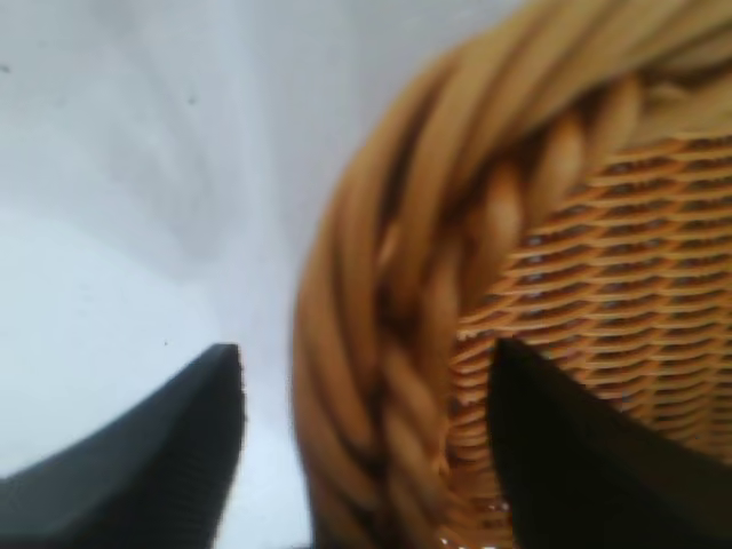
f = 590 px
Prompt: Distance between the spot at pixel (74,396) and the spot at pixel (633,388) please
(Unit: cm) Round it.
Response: 15

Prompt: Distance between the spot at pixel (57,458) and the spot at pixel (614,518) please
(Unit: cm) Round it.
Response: 7

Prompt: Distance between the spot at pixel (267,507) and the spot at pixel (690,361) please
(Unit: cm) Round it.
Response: 13

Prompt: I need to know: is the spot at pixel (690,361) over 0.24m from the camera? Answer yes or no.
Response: No

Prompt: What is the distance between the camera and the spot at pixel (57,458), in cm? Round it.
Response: 8

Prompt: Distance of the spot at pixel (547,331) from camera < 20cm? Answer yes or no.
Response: Yes

